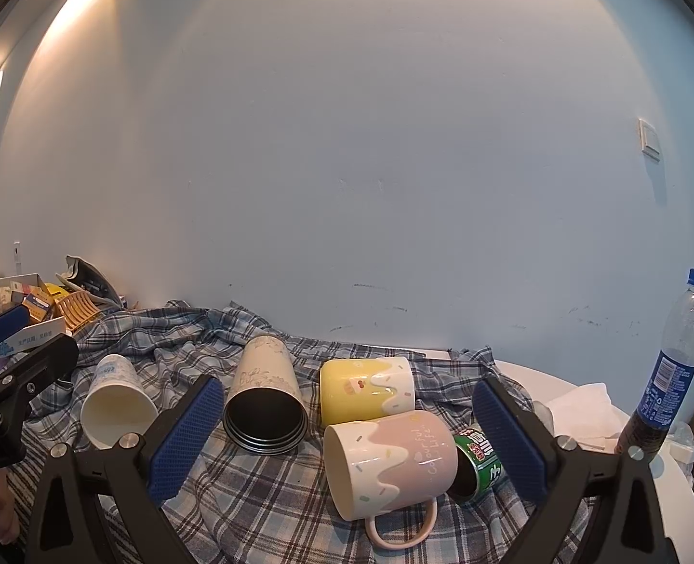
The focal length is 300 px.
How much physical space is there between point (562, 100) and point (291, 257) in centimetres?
64.9

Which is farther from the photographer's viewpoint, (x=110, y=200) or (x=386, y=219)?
(x=110, y=200)

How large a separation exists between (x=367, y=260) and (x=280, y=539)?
17.27 inches

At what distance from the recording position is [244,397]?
0.276 m

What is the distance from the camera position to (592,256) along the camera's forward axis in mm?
465

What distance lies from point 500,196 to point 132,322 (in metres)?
0.679

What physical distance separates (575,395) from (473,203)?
0.374 metres

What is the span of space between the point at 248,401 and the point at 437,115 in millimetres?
521

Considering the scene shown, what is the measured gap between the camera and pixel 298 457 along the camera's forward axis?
0.857ft

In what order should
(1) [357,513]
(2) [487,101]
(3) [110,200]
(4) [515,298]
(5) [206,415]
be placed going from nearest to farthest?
(5) [206,415]
(1) [357,513]
(2) [487,101]
(4) [515,298]
(3) [110,200]

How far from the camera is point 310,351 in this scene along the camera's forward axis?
0.502 meters

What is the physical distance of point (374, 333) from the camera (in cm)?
54.9

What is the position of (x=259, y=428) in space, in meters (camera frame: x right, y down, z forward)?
(-0.093, 0.155, 0.277)

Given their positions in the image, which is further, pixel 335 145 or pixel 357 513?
pixel 335 145

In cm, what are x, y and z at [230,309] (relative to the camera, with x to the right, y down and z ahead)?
(-22.0, 5.0, 52.8)

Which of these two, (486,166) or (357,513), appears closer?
(357,513)

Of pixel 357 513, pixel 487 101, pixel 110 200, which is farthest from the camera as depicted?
pixel 110 200

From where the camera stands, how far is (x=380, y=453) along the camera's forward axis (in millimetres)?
181

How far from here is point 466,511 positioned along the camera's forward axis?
0.599 feet

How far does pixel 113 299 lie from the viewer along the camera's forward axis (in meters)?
0.536

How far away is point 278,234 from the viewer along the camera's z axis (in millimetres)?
525

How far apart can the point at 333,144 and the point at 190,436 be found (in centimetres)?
49.5

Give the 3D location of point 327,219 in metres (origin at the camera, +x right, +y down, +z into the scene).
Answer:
(-0.033, -0.110, 0.509)
